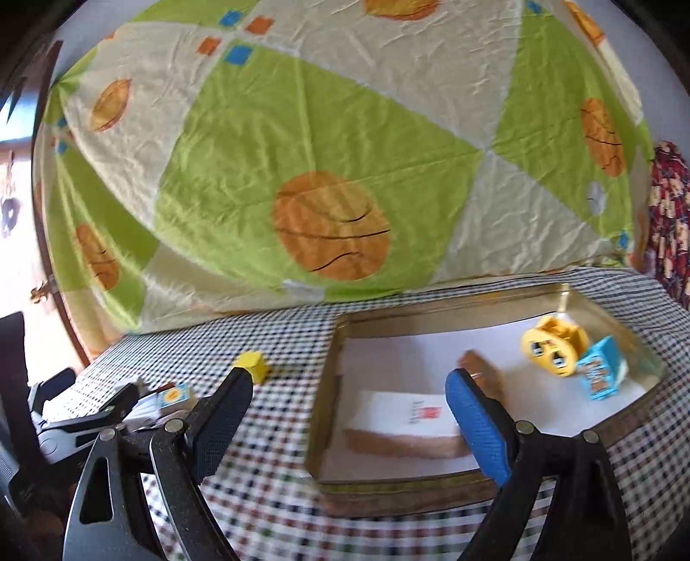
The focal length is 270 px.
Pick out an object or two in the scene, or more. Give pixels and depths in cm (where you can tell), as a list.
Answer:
- blue block (602,375)
- yellow toy (552,344): 17.6 cm
- gold tin tray (430,311): 28.0 cm
- brown block (478,367): 18.0 cm
- white box (406,417): 16.4 cm

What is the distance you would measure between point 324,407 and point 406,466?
0.08m

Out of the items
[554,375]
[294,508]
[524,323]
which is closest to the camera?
[294,508]

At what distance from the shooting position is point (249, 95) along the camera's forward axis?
0.28 m

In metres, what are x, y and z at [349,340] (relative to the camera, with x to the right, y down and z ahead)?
(0.001, 0.049, 0.294)

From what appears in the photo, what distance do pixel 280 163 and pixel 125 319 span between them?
46.5cm

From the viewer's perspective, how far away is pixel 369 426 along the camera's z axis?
16.2cm

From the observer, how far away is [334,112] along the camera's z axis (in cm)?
28.9

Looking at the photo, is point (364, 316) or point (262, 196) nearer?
point (364, 316)

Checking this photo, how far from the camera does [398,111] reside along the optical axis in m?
0.28

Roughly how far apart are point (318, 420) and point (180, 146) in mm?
416

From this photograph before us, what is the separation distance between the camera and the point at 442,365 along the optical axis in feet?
0.80

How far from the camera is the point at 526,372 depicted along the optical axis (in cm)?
20.0

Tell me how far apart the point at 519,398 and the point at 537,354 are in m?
0.05

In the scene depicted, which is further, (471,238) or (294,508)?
(471,238)

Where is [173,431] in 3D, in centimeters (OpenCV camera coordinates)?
(-5.6, 4.3, 6.3)

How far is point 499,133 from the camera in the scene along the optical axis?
0.929 feet

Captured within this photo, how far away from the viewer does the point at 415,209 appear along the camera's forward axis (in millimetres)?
336
